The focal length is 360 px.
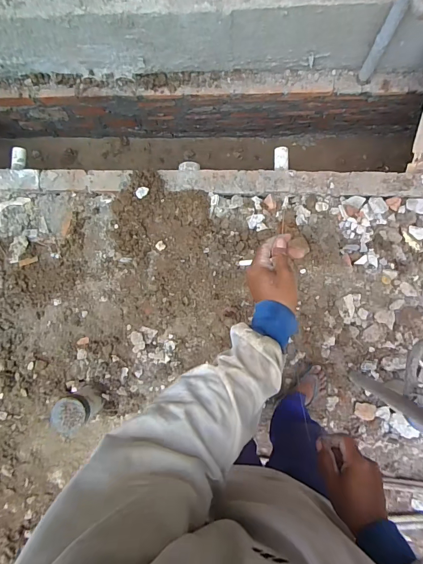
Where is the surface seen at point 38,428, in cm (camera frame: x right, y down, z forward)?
(-69.3, 58.8, 142.9)

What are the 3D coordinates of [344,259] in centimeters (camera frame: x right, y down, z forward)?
(52.6, -8.9, 140.8)

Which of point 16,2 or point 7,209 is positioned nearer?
point 16,2

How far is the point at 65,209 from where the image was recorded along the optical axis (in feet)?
5.03

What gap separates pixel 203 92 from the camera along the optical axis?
150.9 cm

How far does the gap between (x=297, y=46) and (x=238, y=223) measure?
68.1 centimetres

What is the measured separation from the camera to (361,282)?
55.24 inches

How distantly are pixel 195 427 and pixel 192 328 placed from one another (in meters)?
1.03

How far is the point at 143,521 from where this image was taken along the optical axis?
27.4 centimetres

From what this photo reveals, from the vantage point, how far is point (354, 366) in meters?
1.38

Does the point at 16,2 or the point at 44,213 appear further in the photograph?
the point at 44,213

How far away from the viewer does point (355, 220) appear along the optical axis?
144.0 cm

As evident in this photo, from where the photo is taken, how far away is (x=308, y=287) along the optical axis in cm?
141.6

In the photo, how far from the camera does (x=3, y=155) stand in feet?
6.22

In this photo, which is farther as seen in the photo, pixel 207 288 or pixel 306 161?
pixel 306 161

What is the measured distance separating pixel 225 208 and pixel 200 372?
1102mm

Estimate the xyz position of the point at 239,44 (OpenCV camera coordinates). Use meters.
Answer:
(0.103, -0.873, 1.310)

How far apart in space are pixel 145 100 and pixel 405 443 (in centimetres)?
172.0

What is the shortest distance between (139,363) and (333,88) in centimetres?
138.0

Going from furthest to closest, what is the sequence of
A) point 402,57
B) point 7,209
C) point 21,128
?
point 21,128 → point 7,209 → point 402,57

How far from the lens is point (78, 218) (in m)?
1.51

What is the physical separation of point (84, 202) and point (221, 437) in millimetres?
1355

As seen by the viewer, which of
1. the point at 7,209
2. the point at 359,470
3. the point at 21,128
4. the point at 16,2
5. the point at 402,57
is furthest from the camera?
the point at 21,128
